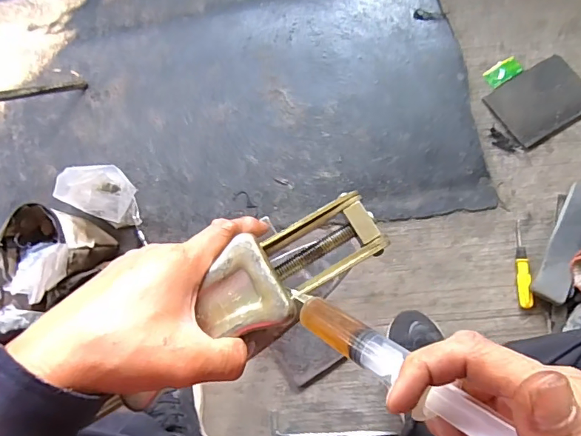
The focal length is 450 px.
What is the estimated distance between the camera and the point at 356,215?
31.6cm

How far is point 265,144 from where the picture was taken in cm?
74.1

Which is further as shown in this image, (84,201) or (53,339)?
(84,201)

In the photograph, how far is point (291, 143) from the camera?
742 millimetres

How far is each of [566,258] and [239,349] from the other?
584mm

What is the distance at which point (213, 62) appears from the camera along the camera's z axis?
764mm

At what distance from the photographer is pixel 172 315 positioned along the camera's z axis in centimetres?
26.1

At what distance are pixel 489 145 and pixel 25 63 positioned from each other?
0.799 metres

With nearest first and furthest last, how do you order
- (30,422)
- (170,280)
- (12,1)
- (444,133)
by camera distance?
(30,422) → (170,280) → (444,133) → (12,1)

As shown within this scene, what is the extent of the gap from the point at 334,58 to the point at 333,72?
2.7 centimetres

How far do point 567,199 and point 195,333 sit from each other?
2.111 feet

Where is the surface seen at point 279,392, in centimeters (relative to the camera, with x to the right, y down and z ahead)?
(-1.7, 25.5, 66.7)

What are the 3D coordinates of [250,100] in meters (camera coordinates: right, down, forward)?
(-0.067, -0.197, 0.754)

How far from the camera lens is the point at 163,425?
22.47 inches

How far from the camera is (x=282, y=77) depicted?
0.760m

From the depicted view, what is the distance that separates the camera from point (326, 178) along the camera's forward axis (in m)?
0.727

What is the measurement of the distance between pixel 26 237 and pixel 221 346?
527 millimetres

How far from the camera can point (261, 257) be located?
0.291 m

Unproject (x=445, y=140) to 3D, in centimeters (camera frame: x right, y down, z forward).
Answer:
(24.7, -12.5, 72.8)

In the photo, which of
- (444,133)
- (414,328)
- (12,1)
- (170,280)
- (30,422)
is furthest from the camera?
(12,1)

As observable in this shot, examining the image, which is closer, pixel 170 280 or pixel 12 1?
pixel 170 280

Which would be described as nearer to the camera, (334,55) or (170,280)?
(170,280)

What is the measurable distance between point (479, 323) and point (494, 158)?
0.259 metres
